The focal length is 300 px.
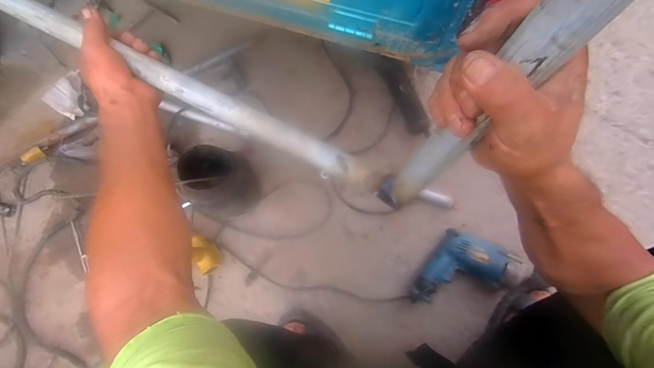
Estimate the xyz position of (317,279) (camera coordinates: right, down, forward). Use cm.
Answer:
(-2.1, 22.1, 69.1)

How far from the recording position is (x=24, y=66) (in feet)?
2.786

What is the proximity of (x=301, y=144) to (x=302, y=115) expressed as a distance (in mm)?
447

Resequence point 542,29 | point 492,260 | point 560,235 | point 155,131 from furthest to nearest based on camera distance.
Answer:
point 492,260
point 155,131
point 560,235
point 542,29

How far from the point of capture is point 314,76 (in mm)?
805

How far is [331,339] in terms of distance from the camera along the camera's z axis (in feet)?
2.131

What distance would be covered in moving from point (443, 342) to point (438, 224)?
0.847ft

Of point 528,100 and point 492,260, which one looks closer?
point 528,100

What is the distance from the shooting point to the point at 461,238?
25.75 inches

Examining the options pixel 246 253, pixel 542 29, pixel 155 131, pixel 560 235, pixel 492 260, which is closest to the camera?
pixel 542 29

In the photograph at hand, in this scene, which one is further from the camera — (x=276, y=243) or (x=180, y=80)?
(x=276, y=243)

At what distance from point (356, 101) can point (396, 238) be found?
0.363m

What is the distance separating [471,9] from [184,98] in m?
0.350

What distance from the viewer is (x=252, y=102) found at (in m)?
0.799

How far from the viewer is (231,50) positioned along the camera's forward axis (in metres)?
0.851

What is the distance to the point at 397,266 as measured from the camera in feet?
2.302

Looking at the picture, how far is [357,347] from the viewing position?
0.649 m

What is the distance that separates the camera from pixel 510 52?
0.169 m

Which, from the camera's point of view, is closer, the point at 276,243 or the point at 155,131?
the point at 155,131

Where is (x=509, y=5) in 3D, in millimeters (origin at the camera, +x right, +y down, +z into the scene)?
(103, -100, 168)

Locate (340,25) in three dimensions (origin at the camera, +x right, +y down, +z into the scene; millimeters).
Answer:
(18, -210, 395)

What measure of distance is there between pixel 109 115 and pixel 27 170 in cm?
65.7

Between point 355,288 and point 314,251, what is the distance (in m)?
0.127
